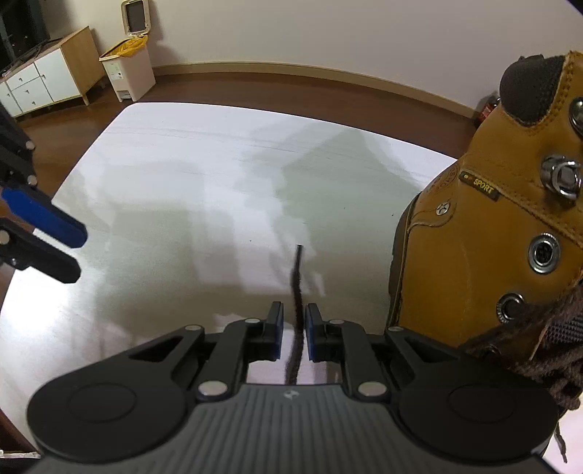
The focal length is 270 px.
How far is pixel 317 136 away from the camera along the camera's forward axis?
23.8cm

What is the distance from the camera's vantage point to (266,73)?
1573 millimetres

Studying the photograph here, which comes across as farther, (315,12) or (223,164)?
(315,12)

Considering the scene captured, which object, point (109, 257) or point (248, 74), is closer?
point (109, 257)

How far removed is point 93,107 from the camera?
146.7cm

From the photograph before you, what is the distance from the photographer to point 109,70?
1.236 meters

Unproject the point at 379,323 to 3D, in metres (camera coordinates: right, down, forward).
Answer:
(0.054, 0.049, 0.160)

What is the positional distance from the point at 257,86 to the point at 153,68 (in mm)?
934

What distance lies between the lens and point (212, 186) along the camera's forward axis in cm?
20.2

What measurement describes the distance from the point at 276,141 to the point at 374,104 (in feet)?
5.021

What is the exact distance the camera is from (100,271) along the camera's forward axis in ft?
0.529

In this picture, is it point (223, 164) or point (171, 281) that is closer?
point (171, 281)

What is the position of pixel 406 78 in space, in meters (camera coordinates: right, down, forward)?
(0.747, -1.090, 1.431)

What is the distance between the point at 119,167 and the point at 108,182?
1.9 cm

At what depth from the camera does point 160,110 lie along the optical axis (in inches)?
9.91

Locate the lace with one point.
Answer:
(296, 303)

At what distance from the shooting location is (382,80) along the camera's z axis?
1.482m

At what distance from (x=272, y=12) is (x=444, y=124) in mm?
1285
